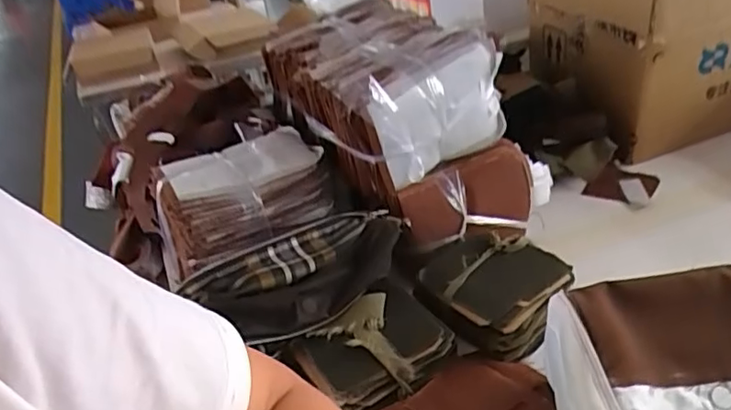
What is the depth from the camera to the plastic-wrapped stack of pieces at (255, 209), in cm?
75.5
